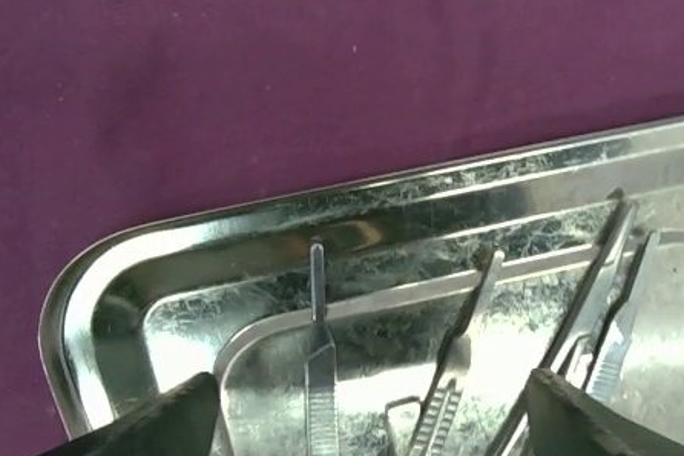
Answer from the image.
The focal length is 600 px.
<question>Give the depth of the flat scalpel handle located at (322, 446) relative to the camera.
A) 18.7 centimetres B) 27.2 centimetres</question>
<answer>A</answer>
<question>How far in front of the end effector tip, along its axis, is the tray located at (411, 200)?
A) 5.3 centimetres B) 10.9 centimetres</question>
<answer>A</answer>
<question>Verify: TCP axis passes within 3.3 centimetres of the tray located at (411, 200).
A) No B) Yes</question>
<answer>B</answer>
<question>Which way, and how far, should the hand shift sideways to be centered on the flat scalpel handle located at (322, 446)? I need it in centimetres.</question>
<answer>left 1.8 centimetres</answer>
